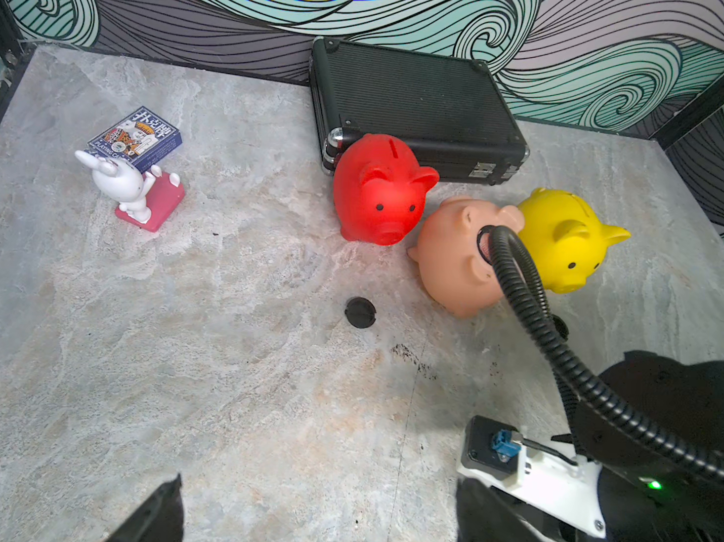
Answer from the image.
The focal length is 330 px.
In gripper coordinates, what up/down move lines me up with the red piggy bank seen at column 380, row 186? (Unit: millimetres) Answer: up 32
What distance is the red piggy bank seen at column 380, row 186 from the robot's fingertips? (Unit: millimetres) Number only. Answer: 312
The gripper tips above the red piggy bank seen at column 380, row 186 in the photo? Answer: no
